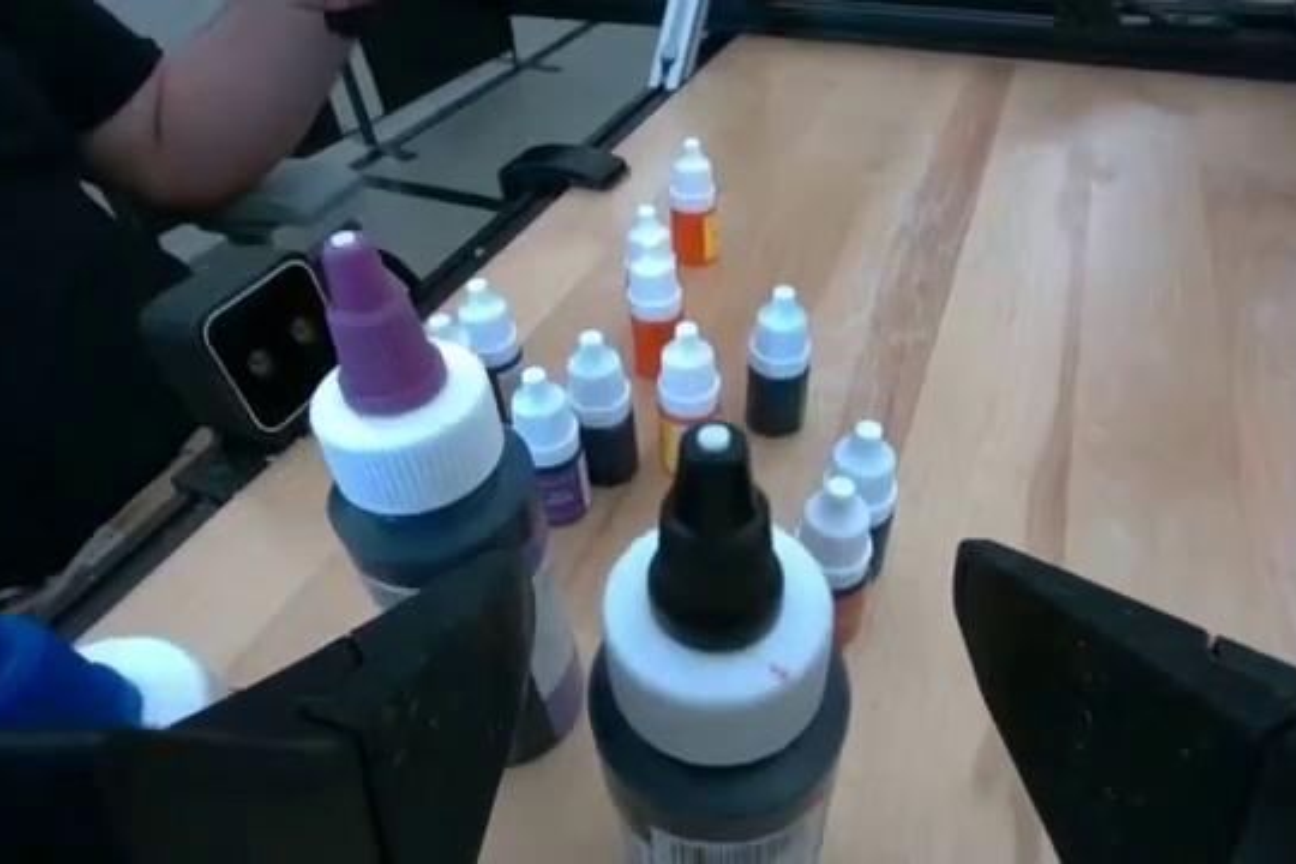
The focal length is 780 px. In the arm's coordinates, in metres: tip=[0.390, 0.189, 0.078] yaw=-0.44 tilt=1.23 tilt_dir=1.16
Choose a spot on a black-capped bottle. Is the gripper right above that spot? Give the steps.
Black-capped bottle: at (714, 649)
Going straight down, the gripper lands at: (749, 819)
Offset right in the image ≈ -0.004 m
Offset up in the image ≈ -0.019 m, ignoring height (the point only appears above the landing spot because of the viewpoint)
Image right, in the arm's axes = (cos(yaw), sin(yaw)) = (cos(-0.44), sin(-0.44)) = (0.905, -0.426)
Image up, in the arm's axes = (-sin(yaw), cos(yaw)) = (0.426, 0.905)
Move = offset right × image right + offset up × image up = -0.004 × (0.905, -0.426) + (-0.019) × (0.426, 0.905) = (-0.012, -0.015) m
Goal = tip + move = (0.390, 0.189) + (-0.012, -0.015) = (0.378, 0.174) m
Distance to move = √((-0.012)² + (-0.015)²) = 0.019 m
Lined up (within 0.02 m)? 0.019 < 0.02, so yes
